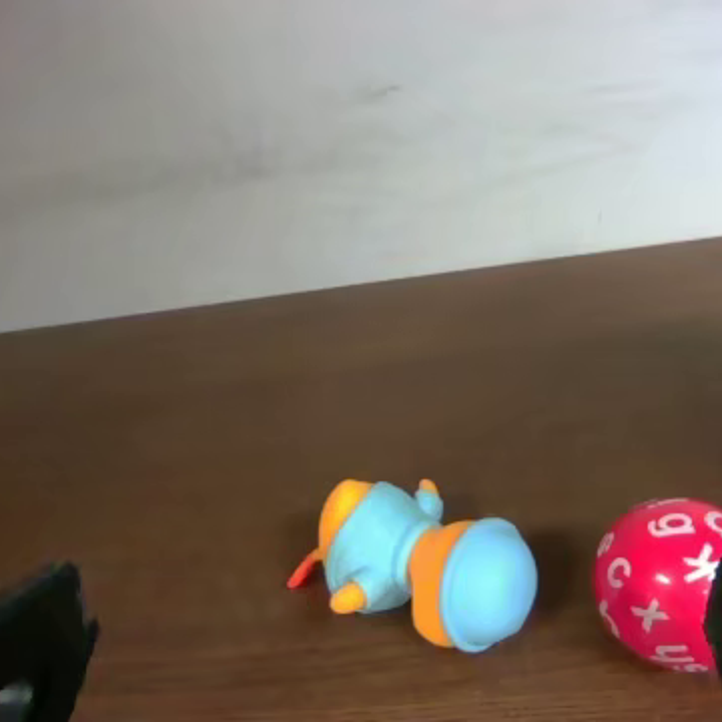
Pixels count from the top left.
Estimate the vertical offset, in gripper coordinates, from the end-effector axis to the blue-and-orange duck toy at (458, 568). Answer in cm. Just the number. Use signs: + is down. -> 11.1
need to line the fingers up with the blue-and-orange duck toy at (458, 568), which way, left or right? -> right
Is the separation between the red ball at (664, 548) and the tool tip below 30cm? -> Yep
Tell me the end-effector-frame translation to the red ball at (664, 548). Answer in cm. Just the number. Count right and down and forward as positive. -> 9.5, 9.3, 11.3
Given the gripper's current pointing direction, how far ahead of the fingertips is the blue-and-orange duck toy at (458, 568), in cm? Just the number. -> 12.1
